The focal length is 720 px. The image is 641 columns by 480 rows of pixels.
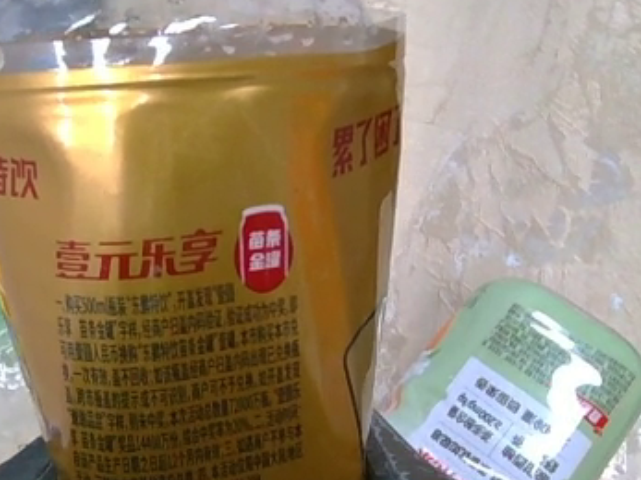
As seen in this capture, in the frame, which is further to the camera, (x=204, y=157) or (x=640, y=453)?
(x=640, y=453)

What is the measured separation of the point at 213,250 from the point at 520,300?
8.91 inches

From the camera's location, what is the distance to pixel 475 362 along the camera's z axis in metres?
0.27

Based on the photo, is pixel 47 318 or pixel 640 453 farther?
pixel 640 453

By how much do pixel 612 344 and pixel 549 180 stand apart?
0.494ft

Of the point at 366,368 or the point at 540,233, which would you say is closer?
the point at 366,368

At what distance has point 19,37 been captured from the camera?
76mm

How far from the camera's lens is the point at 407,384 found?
0.914ft

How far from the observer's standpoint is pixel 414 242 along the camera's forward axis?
15.44 inches

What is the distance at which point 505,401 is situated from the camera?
265 millimetres

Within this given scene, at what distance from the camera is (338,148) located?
0.09 metres

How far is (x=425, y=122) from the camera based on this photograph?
1.419 ft

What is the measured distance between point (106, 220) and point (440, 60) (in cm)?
40.8

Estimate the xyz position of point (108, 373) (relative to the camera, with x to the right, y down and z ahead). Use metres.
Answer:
(-0.024, 0.015, 0.079)

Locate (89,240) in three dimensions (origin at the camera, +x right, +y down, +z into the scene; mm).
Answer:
(-25, 0, 76)

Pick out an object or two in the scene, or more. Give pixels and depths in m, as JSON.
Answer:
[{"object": "amber bottle", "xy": [202, 277], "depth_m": 0.079}, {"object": "table", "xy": [590, 74], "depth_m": 0.440}]

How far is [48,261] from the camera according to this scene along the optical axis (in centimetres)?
7.8

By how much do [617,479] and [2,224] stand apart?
0.31 m
